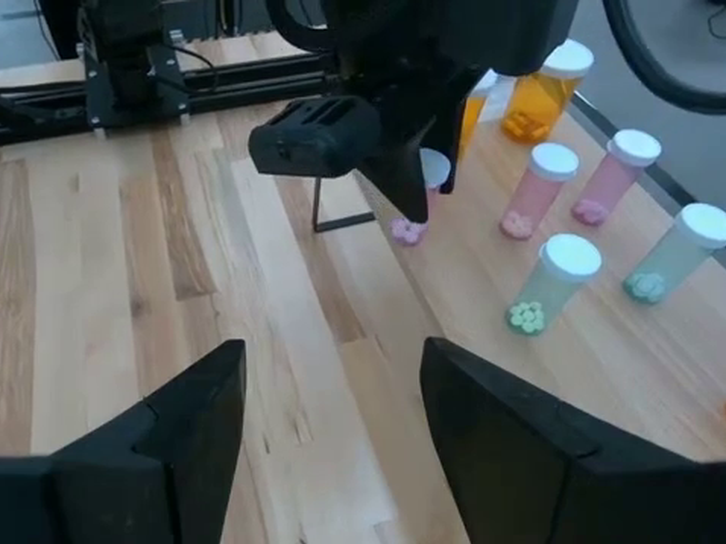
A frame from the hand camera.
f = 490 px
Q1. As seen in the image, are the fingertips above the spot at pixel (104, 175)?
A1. no

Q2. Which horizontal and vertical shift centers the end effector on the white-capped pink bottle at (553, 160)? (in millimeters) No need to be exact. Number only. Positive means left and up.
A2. -141, 19

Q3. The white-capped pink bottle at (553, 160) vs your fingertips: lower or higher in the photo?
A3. higher

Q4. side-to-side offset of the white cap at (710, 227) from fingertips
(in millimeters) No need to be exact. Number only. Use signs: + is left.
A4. -207

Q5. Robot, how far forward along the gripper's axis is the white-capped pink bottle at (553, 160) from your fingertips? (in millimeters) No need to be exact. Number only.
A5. 194

